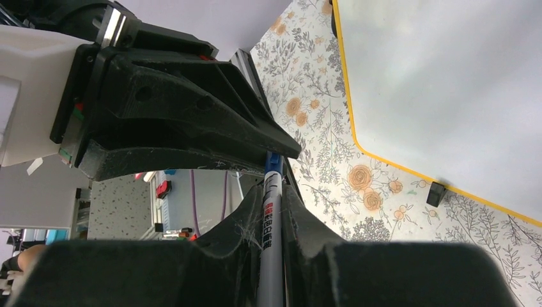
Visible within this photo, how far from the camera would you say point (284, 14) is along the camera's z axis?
664 mm

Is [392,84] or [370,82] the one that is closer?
[392,84]

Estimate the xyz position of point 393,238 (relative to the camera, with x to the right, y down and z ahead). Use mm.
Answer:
(162, 110, 371)

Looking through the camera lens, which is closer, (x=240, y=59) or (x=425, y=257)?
(x=425, y=257)

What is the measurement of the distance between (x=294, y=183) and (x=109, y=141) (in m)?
0.41

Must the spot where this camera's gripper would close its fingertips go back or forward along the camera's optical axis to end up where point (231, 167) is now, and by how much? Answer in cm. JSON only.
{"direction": "forward", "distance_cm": 2.6}

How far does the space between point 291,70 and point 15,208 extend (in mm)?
2230

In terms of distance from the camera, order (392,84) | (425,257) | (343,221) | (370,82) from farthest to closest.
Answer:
(343,221)
(370,82)
(392,84)
(425,257)

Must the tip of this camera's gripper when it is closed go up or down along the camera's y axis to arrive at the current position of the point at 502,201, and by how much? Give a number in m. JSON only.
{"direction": "down", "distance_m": 0.026}

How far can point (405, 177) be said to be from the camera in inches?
14.89

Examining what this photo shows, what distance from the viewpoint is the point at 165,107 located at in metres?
0.13

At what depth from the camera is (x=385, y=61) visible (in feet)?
0.94

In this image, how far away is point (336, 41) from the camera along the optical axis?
525 millimetres

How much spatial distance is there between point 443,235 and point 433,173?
0.08 metres

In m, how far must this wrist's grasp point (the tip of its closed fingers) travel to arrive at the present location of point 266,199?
0.01

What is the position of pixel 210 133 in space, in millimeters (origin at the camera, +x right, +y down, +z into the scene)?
(-39, -14, 172)

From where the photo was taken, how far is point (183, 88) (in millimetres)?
126

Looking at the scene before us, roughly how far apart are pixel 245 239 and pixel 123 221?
2466mm

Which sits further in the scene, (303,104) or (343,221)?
(303,104)

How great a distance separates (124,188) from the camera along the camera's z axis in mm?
2308

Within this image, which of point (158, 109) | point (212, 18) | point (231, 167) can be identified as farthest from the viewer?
point (212, 18)

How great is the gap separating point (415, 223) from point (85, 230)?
2.36m

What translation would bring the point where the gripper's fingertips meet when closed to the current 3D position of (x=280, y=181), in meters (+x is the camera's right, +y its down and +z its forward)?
(0.005, -0.004, 0.008)

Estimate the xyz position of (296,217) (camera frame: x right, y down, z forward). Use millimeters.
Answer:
(8, 21, 95)

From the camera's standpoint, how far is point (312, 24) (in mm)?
582

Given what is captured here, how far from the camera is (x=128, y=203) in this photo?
7.455 ft

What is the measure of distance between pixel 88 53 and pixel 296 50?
0.54 m
